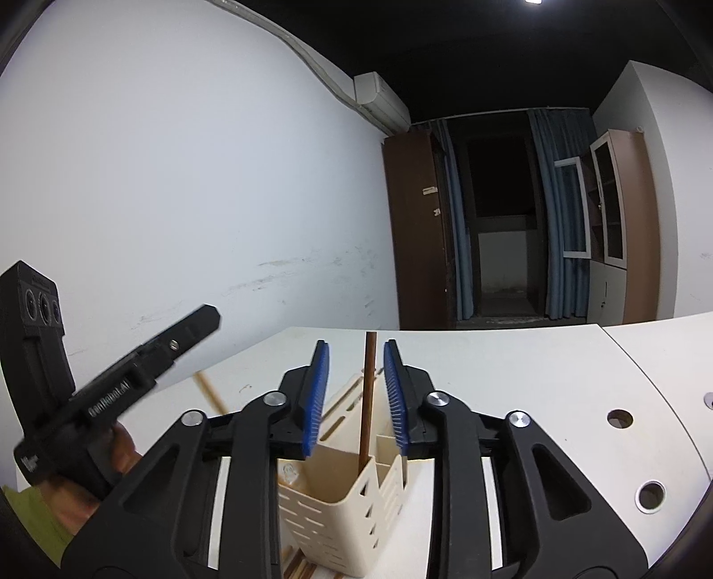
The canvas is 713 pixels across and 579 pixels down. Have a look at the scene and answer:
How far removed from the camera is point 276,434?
0.07m

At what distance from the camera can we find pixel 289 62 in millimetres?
1112

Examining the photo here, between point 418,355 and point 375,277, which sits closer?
point 418,355

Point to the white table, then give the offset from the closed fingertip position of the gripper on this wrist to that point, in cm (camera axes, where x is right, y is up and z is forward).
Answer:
[535, 379], offset (39.0, -17.8, 34.3)

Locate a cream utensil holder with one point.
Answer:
(330, 503)

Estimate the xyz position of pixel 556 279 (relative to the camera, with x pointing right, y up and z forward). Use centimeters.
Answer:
(205.6, 2.3, 224.2)

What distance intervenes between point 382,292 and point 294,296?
3.140 feet

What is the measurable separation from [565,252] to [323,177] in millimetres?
2422

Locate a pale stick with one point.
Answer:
(211, 392)

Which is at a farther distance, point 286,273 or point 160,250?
point 286,273

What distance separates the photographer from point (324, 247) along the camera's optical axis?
142.0 centimetres

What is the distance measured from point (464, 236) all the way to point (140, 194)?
2810mm

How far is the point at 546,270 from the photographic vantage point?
2.44m

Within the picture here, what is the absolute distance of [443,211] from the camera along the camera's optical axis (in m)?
2.09

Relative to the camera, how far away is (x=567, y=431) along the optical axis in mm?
294

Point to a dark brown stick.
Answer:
[368,397]

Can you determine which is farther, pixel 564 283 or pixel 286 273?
pixel 564 283

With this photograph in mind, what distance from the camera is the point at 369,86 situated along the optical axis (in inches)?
66.11

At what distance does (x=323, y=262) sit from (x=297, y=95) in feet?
3.07

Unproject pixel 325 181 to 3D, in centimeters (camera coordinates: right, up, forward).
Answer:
(-17.2, 54.9, 142.5)

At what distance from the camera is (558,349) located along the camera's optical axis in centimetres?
56.5
